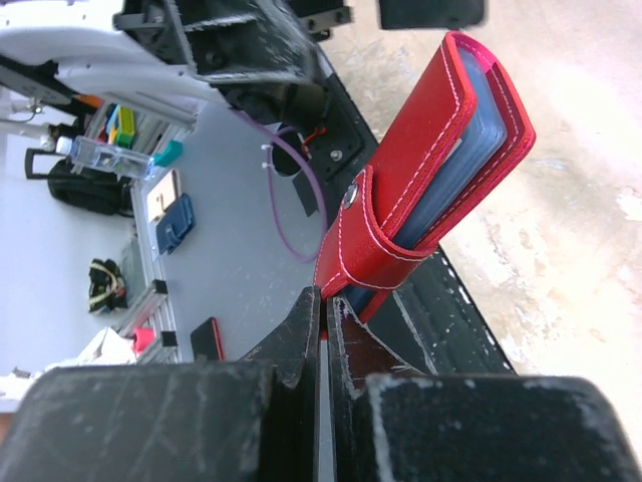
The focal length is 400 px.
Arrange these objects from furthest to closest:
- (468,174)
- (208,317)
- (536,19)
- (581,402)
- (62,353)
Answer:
1. (62,353)
2. (208,317)
3. (536,19)
4. (468,174)
5. (581,402)

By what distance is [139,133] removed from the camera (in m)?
1.102

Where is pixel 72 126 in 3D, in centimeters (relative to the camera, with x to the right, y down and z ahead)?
(-96.1, -45.4, 146.2)

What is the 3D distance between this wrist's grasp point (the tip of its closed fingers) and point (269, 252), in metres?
0.413

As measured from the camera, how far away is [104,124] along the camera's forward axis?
1.313m

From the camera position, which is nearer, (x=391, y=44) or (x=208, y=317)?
(x=391, y=44)

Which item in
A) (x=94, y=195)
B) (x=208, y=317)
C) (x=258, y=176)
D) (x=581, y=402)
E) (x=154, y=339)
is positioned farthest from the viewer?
(x=94, y=195)

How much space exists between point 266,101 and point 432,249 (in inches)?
14.18

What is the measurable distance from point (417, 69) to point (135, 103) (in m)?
0.537

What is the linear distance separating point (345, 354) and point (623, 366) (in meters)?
0.288

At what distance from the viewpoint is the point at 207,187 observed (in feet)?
2.294

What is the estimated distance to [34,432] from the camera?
3.0 cm

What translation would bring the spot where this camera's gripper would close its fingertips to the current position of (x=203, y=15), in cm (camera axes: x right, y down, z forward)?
(-5.5, -12.2, 2.6)

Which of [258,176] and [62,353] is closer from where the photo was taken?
[258,176]

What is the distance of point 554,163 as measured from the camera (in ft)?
1.057

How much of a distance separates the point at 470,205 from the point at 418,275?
0.983 ft

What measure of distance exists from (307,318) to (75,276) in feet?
9.168

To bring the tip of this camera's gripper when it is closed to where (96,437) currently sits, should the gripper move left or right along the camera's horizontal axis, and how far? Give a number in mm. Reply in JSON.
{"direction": "left", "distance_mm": 17}

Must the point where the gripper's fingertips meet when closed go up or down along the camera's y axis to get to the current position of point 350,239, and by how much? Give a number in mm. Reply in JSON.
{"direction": "up", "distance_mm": 20}

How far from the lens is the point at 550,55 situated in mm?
334

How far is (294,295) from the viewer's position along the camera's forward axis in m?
0.508

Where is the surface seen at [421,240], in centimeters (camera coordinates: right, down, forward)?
(2.6, -0.2, 11.2)

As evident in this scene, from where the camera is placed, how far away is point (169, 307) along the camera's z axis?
2.439 ft

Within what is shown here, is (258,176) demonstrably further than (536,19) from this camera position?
Yes

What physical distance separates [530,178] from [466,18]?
0.631 ft

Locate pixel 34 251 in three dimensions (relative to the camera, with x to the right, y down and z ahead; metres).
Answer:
(-1.758, 0.026, 2.329)

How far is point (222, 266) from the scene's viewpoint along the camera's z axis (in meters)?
0.632
